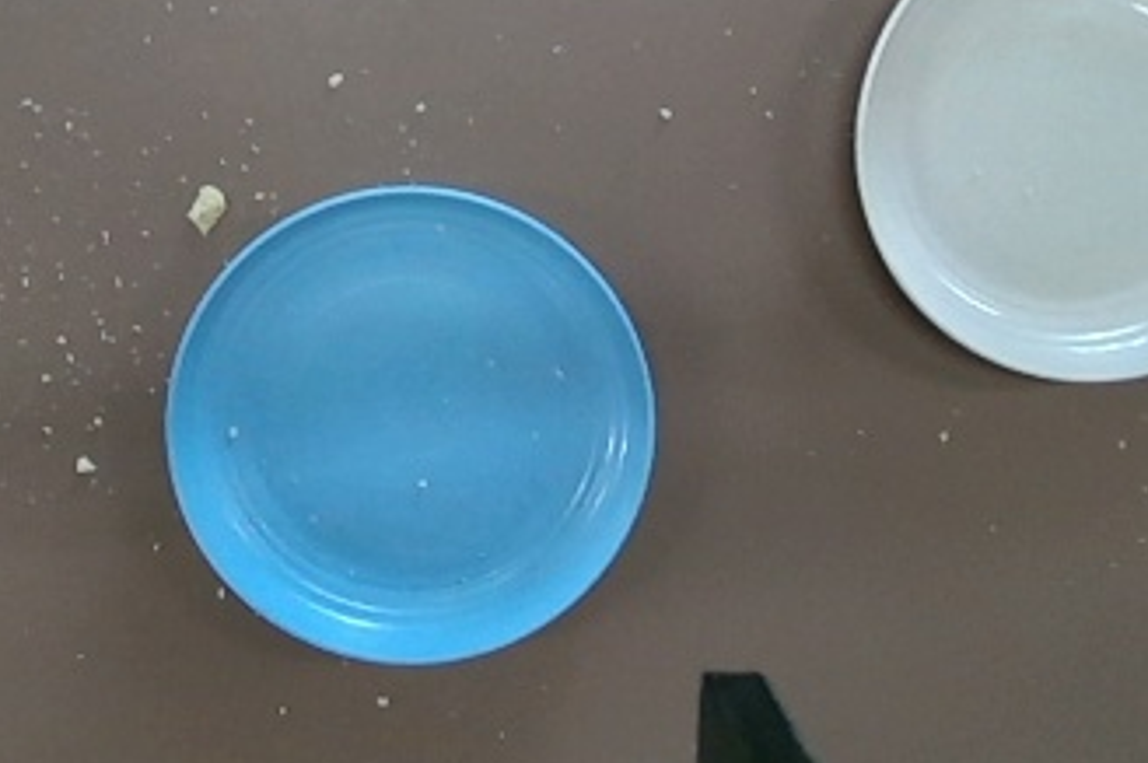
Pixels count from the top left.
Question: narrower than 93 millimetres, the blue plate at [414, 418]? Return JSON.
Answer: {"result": false}

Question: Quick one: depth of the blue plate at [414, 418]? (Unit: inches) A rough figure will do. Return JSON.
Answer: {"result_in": 22}

